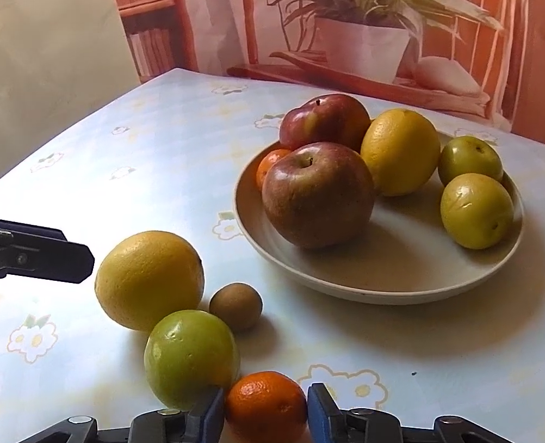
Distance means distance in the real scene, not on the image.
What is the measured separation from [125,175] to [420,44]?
1.300 ft

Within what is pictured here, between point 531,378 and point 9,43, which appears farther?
point 9,43

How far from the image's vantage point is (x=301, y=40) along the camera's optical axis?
58.7cm

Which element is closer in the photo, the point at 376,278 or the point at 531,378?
the point at 531,378

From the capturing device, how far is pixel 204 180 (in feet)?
1.135

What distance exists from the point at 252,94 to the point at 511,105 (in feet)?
1.094

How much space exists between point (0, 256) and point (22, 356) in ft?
0.408

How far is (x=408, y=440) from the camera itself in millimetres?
79

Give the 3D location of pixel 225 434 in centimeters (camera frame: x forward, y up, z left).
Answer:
(16.9, -9.8, 2.2)

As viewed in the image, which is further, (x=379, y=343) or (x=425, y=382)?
(x=379, y=343)

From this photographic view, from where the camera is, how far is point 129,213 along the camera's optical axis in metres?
0.326

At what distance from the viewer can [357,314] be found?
219 millimetres

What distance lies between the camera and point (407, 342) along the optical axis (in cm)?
20.0

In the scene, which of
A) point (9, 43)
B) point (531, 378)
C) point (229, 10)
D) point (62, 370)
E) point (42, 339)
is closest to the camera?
point (531, 378)

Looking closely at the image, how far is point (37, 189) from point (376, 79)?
45.9 centimetres

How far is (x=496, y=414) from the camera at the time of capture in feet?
0.523

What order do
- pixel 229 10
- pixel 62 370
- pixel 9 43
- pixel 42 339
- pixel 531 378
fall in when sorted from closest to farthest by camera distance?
pixel 531 378 → pixel 62 370 → pixel 42 339 → pixel 229 10 → pixel 9 43

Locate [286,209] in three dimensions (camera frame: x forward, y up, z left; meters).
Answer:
(0.229, 0.007, -0.008)

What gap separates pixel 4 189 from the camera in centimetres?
42.2

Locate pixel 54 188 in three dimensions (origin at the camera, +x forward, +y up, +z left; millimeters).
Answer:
(391, 44, 231)

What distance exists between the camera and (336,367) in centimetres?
19.5

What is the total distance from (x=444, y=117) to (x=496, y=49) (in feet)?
0.457

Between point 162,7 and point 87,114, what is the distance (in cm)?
46.9
